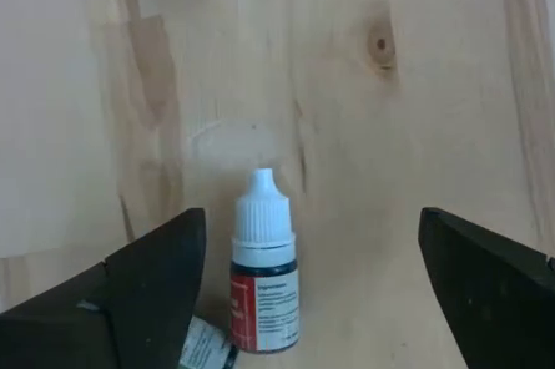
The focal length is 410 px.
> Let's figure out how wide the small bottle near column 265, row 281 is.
0.7 in.
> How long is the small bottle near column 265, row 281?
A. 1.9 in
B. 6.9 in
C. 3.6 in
A
